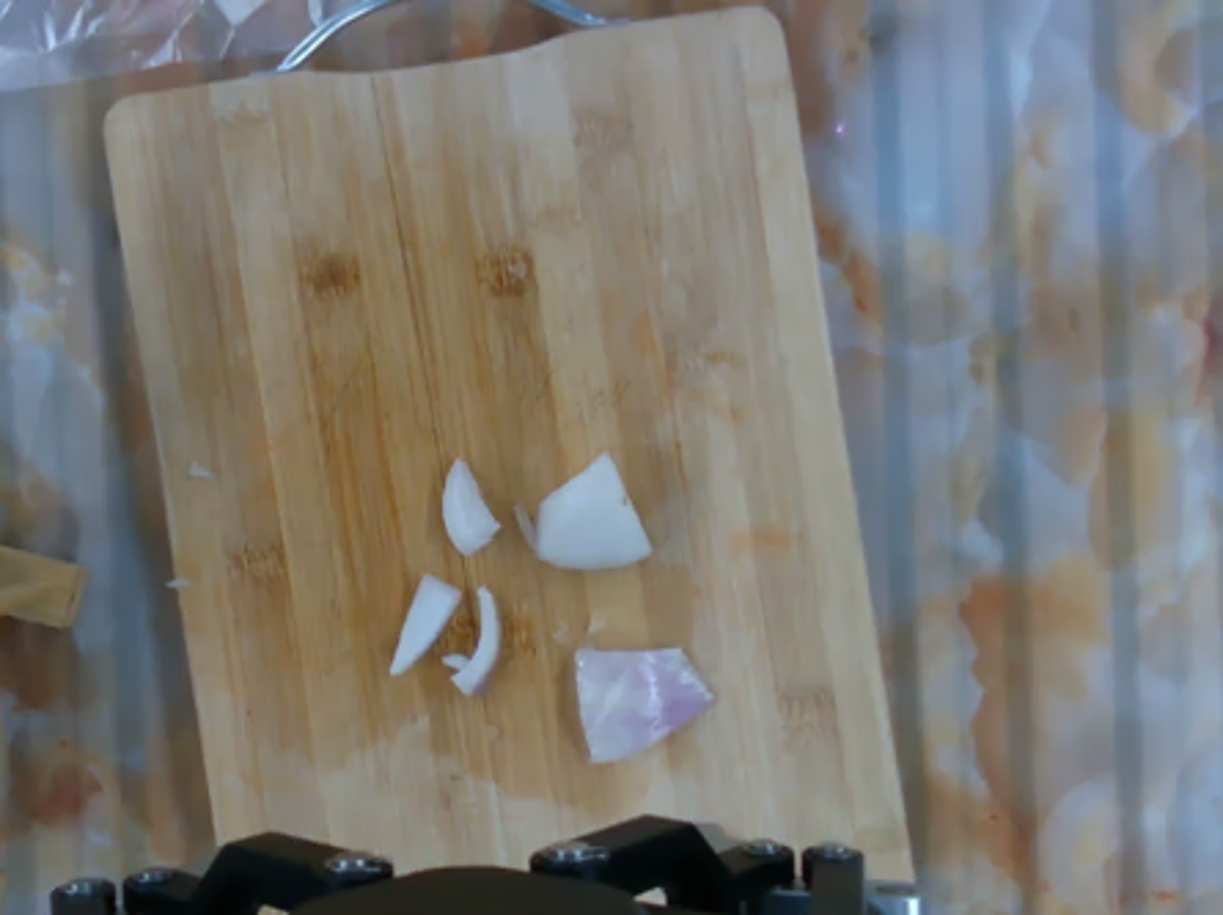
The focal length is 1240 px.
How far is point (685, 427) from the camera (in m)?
0.433
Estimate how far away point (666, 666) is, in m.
0.429
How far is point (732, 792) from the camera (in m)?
0.436
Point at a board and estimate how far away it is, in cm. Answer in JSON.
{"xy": [471, 259], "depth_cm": 43.0}
